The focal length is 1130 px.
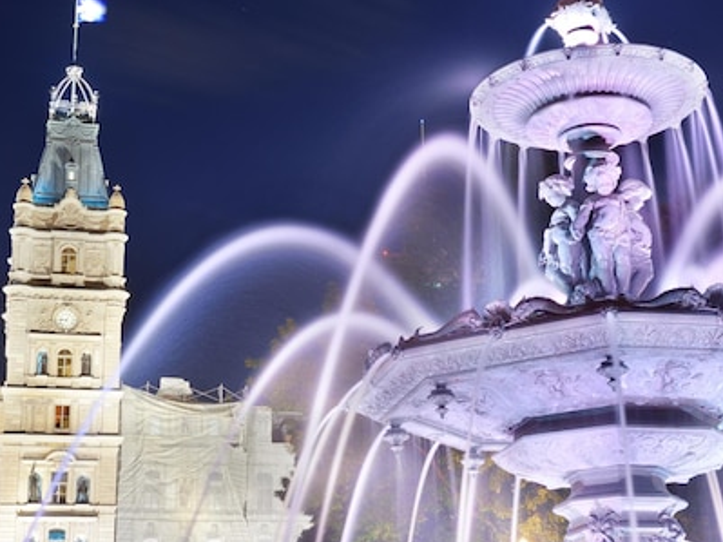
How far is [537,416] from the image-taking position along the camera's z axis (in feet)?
27.9

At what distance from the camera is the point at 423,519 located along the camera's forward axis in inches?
885

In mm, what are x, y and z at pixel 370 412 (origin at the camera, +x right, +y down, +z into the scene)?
(74, 1146, 9105)

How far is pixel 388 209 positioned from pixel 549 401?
166 inches

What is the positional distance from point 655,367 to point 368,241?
436 cm

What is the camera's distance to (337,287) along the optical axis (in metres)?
24.8

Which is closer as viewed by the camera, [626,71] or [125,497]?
[626,71]

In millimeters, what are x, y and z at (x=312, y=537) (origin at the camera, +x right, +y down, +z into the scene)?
(-1405, 7659, 32261)

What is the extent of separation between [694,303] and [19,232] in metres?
53.0

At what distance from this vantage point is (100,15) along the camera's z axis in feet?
201

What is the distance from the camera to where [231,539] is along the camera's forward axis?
179 ft

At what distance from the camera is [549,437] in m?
8.26

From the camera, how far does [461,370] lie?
7.85 m

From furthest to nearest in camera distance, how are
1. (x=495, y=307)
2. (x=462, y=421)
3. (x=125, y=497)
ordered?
(x=125, y=497) → (x=462, y=421) → (x=495, y=307)

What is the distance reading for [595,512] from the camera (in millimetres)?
8173

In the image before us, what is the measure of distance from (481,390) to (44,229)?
51887 mm

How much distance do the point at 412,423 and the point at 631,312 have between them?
8.98 ft

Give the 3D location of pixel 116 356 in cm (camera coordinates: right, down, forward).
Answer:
(-1203, 419, 5551)

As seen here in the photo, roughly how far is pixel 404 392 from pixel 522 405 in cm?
89

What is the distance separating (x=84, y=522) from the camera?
5244 cm

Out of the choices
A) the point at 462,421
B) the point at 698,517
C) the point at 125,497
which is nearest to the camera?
the point at 462,421

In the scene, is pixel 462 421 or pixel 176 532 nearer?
pixel 462 421
